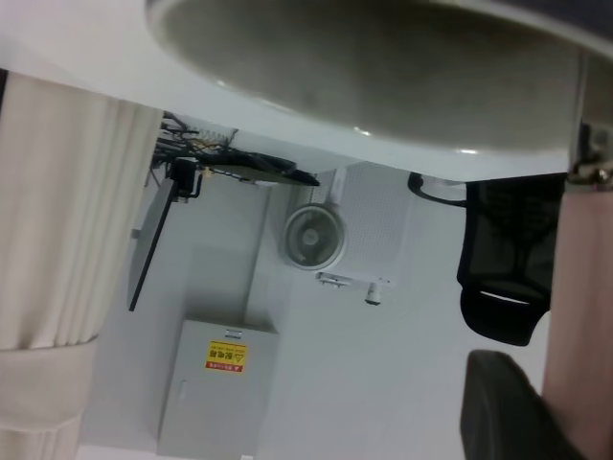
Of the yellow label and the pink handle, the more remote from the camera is the yellow label.
